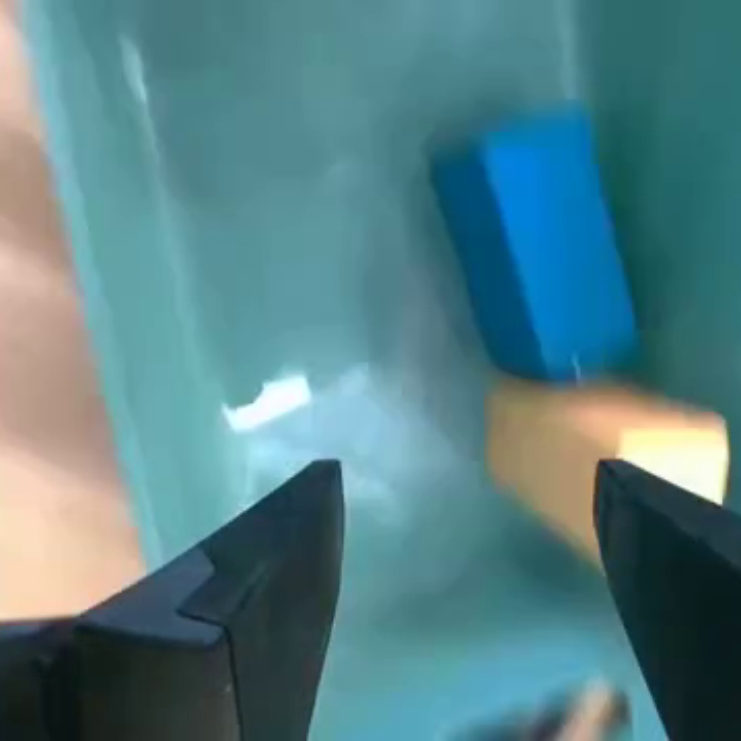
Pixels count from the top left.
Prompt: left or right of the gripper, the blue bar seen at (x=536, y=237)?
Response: The answer is right.

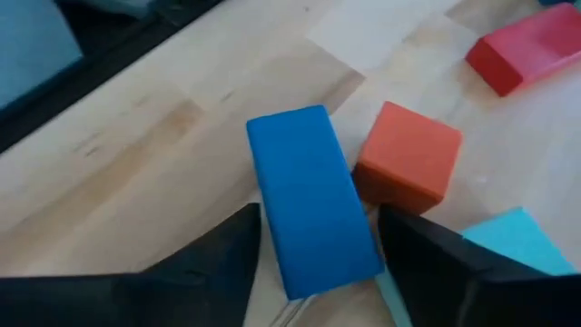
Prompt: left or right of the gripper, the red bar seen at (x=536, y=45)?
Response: The answer is right.

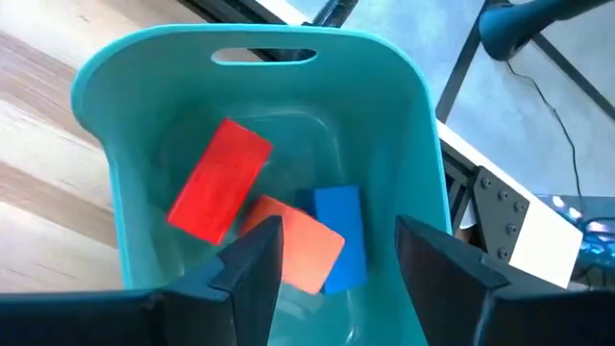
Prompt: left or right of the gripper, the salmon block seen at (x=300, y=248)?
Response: The answer is left.

